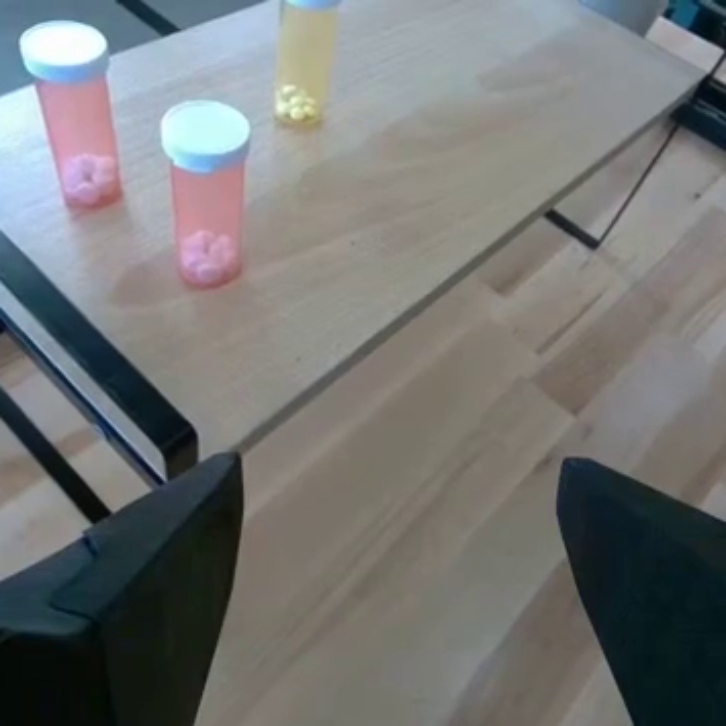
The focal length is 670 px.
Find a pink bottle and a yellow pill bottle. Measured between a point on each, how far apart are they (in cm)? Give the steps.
Pink bottle: pixel (207, 125), depth ≈ 19.8 cm
Yellow pill bottle: pixel (305, 33), depth ≈ 27.4 cm
Offset across the image ≈ 7.1 cm
Depth offset = 27.4 - 19.8 = 7.6 cm
Total distance = √(offset across the image² + depth offset²) = √(7.1² + 7.6²) = 10.4 cm
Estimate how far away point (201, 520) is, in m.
0.082
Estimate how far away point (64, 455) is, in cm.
35.2
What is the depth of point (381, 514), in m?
0.365
